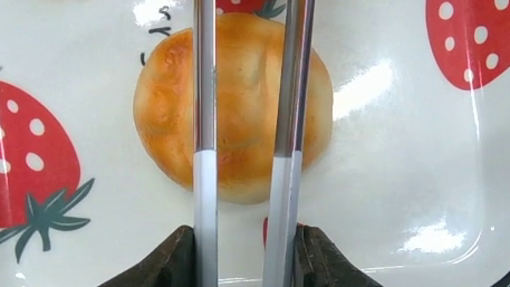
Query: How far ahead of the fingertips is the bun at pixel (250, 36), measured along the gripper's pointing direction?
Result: about 0.073m
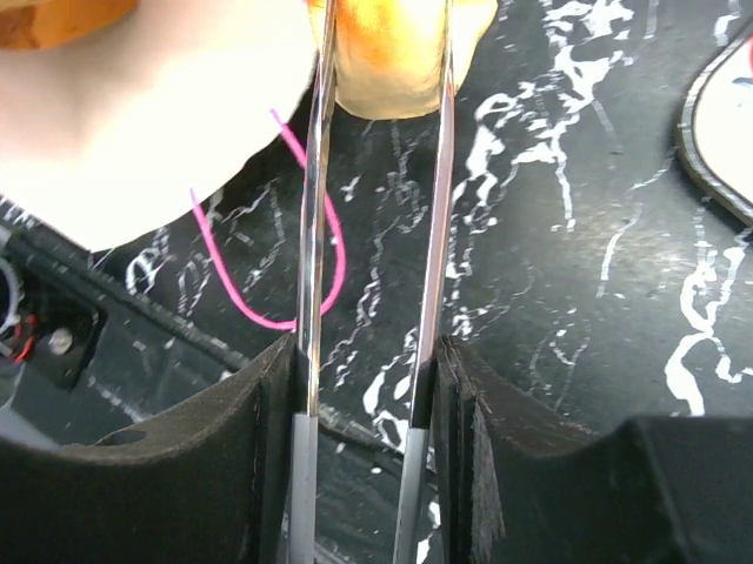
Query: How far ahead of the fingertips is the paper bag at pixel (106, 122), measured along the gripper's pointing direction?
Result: about 0.168m
